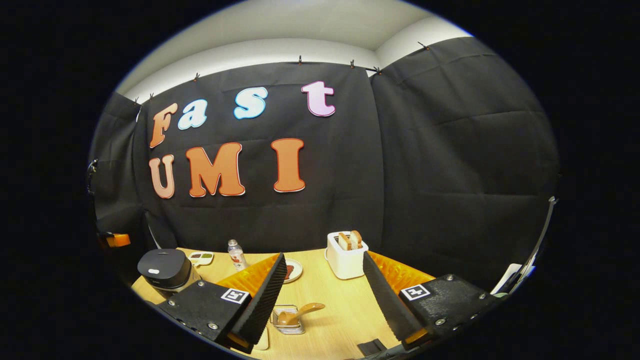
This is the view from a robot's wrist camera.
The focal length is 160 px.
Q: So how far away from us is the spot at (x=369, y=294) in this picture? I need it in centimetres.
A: 39.6 centimetres or so.
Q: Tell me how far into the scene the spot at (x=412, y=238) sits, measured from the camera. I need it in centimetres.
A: 69.4 centimetres, roughly.
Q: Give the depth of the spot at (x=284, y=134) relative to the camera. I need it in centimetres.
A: Around 79.3 centimetres.
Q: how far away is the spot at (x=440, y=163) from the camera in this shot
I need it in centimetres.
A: Close to 56.4 centimetres.
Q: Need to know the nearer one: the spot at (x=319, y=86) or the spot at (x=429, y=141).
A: The spot at (x=429, y=141) is closer.
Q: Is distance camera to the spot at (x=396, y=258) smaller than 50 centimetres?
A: no
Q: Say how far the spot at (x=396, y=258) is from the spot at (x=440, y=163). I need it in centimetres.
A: Roughly 64.2 centimetres in a straight line.
